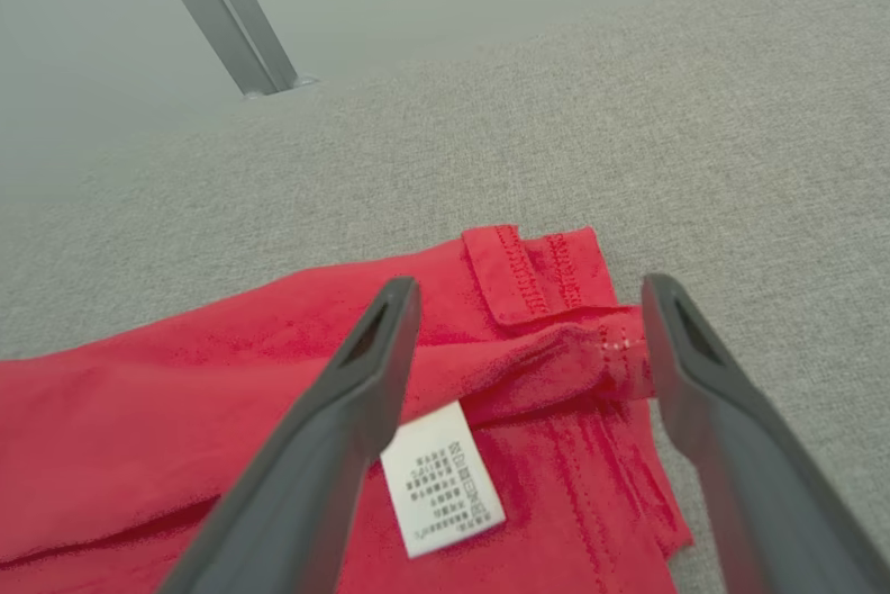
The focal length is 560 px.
the white tag @ (x=442, y=488) distance from viewpoint (inches): 5.5
the white tag @ (x=442, y=488) width across (inches): 1.0
depth at the garment (inches): 6.8
